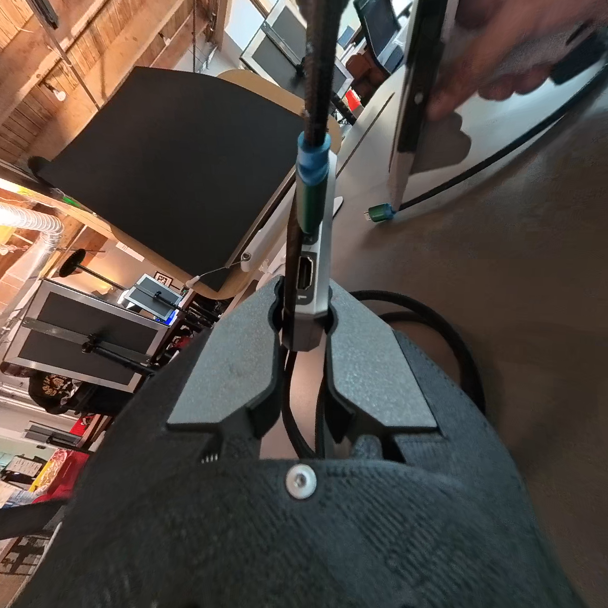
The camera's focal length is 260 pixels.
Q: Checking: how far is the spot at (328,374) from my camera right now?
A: approx. 0.077 m
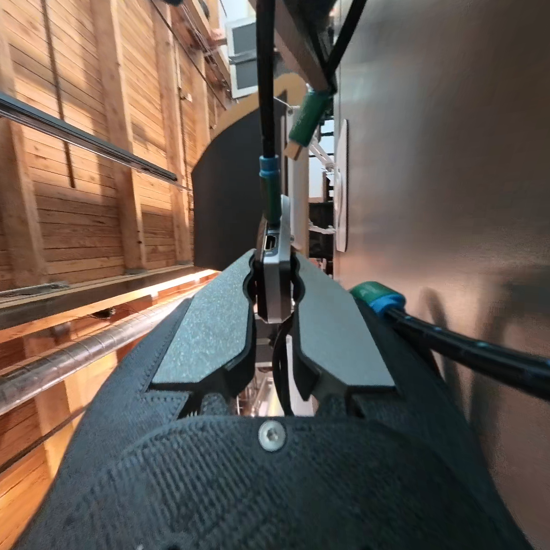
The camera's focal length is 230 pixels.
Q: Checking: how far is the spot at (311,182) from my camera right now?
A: approx. 3.638 m
